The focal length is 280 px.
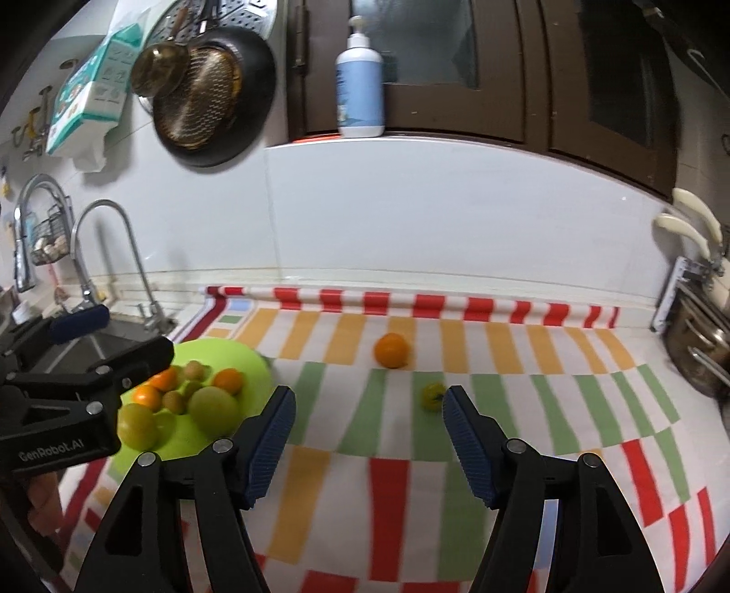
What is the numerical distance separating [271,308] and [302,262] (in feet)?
0.300

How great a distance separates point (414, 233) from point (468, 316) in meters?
0.141

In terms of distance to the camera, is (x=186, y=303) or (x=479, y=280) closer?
(x=479, y=280)

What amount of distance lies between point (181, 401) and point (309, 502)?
6.85 inches

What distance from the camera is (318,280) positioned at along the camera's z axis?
0.418 meters

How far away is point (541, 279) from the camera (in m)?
0.369

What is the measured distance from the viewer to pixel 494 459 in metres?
0.067

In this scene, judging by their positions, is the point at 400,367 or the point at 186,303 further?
the point at 186,303

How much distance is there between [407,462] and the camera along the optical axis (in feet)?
0.716

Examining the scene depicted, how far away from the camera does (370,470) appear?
0.213 metres

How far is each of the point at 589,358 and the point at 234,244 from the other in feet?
1.856

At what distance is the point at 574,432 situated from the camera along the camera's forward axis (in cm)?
21.8

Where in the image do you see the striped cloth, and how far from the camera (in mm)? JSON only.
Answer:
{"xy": [410, 493], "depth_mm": 193}

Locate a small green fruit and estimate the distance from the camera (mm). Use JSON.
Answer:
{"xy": [432, 395], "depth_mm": 255}

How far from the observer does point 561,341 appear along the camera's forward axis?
1.126 feet

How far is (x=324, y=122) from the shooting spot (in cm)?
34.8

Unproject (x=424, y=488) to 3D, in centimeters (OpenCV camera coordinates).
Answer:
(4.5, 14.3, 19.6)

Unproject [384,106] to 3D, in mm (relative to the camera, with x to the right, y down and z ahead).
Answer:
(23, -301, 327)

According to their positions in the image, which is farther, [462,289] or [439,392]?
[462,289]
